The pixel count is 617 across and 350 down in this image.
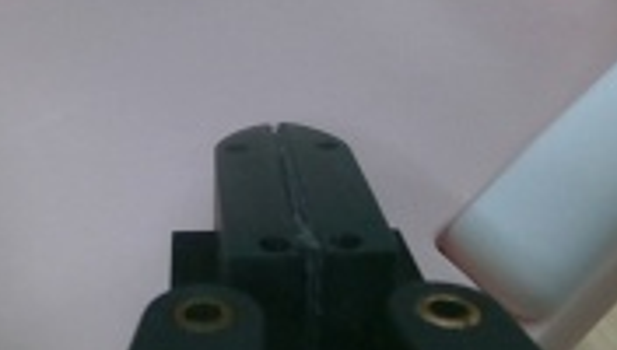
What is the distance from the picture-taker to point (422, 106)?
0.118 m

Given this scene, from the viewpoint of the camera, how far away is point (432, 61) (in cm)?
12.4

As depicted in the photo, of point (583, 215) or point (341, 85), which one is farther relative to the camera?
point (341, 85)

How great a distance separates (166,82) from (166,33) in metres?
0.013

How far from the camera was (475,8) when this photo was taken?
131 mm

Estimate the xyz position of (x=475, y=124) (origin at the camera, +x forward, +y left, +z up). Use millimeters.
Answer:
(114, -24, 7)

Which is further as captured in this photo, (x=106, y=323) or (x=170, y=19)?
(x=170, y=19)

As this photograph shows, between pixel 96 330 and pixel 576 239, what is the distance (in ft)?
0.227

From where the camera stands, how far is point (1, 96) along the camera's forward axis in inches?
5.58

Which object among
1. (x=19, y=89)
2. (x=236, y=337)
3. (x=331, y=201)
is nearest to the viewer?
(x=236, y=337)

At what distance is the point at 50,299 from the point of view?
0.119 meters

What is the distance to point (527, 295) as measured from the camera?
3.74 inches

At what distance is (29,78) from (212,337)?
0.316ft

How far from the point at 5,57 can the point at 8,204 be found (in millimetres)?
37

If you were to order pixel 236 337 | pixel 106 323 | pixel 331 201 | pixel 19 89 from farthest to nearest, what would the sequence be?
pixel 19 89 > pixel 106 323 > pixel 331 201 > pixel 236 337

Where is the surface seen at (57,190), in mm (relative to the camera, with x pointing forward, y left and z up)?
(127, 43, -3)

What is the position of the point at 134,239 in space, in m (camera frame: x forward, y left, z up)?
(0.119, 0.028, -0.010)

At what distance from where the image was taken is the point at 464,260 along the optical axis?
9.7cm

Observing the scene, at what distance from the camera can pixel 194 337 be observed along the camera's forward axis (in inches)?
2.57

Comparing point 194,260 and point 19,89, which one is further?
point 19,89

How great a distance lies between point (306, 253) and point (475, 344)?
0.018 m

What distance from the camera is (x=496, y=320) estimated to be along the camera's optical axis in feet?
0.235
